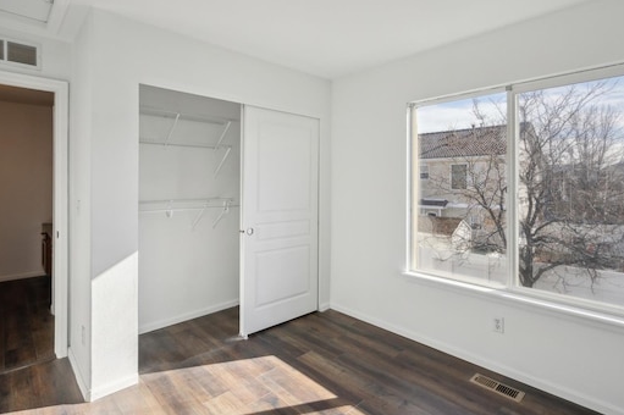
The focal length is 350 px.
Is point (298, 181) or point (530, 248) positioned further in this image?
point (298, 181)

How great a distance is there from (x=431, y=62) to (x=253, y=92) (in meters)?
1.61

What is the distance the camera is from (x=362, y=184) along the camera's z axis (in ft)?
12.2

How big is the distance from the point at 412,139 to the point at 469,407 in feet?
7.05

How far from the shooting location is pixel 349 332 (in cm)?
349

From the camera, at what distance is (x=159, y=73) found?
252cm

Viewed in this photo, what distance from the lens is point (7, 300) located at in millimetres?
4020

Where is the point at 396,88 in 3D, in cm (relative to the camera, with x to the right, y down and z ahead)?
(80, -115, 337)

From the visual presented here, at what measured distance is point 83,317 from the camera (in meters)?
2.45

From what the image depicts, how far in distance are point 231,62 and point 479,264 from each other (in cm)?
270

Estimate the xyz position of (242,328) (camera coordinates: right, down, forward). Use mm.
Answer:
(-652, 1115, 3297)

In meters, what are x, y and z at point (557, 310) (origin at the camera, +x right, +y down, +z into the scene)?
(1.64, 0.68, 2.52)

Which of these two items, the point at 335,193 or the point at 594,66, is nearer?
the point at 594,66

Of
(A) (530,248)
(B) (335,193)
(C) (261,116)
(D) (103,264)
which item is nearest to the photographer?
(D) (103,264)

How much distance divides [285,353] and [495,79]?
9.10 ft

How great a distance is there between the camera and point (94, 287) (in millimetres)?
2303

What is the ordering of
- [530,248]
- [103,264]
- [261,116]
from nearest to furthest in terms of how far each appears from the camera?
[103,264], [530,248], [261,116]

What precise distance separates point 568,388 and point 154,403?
8.98 ft

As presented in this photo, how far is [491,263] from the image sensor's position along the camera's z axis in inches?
116

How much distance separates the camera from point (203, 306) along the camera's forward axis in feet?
12.4

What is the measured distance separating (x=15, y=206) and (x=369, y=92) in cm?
519

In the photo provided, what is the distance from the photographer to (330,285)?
4132 mm

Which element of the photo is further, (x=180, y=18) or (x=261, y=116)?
(x=261, y=116)
